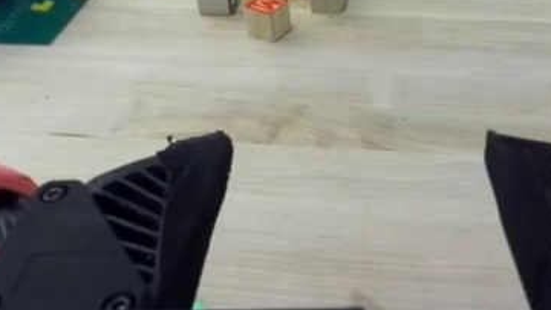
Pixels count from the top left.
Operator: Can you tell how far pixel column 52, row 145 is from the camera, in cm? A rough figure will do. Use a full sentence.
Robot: The z-distance from the camera to pixel column 52, row 145 is 44 centimeters.
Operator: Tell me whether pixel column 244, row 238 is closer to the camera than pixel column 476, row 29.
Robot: yes
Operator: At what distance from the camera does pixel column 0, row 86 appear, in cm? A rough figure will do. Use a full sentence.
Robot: The estimated depth of pixel column 0, row 86 from the camera is 49 centimeters.
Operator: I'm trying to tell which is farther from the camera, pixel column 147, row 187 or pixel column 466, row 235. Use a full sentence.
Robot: Given pixel column 147, row 187 and pixel column 466, row 235, the farther one from the lens is pixel column 466, row 235.
